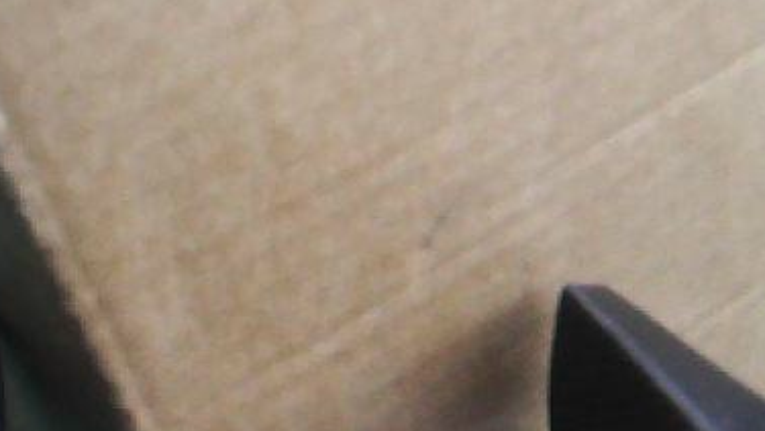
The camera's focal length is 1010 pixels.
how much do i slide the jaws over and up or down so they're lined up on the brown box at column 337, row 31
In mm, please. Return JSON. Count left and down as positive. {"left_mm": -5, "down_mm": -43}
Range to the brown box at column 337, row 31 (mm)? Return JSON. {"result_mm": 101}
